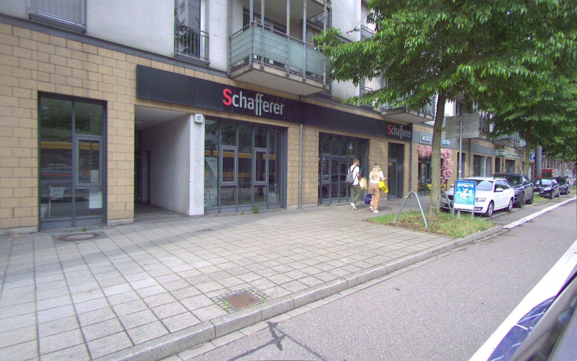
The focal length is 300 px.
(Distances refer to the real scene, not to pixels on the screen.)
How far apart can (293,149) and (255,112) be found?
214cm

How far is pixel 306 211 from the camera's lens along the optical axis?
1062 cm

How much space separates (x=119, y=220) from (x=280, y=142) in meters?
6.11

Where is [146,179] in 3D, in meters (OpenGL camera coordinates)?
(-5.85, -0.11, -12.63)

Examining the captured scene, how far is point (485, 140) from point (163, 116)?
26273 mm

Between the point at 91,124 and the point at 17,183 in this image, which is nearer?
the point at 17,183

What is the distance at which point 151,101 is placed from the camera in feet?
26.0

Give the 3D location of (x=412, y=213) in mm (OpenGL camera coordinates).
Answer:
(4199, -1155, -9813)

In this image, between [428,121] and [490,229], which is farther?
[428,121]

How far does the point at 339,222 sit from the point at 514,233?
15.4 ft

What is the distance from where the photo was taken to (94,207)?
7620 mm

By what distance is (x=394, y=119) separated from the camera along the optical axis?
15.8 m

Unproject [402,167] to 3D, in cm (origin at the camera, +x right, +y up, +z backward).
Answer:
(669, 51, -1689)

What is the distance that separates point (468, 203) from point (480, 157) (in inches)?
778

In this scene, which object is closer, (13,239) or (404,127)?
(13,239)

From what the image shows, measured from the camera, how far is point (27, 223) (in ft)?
20.8

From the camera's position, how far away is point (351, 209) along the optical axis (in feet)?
36.5

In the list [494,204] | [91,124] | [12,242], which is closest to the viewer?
[12,242]

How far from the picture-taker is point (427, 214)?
374 inches

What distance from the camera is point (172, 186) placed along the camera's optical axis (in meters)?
9.83

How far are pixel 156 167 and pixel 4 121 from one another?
513cm

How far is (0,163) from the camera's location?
6.05m

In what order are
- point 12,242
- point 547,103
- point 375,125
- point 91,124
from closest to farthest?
1. point 12,242
2. point 91,124
3. point 375,125
4. point 547,103
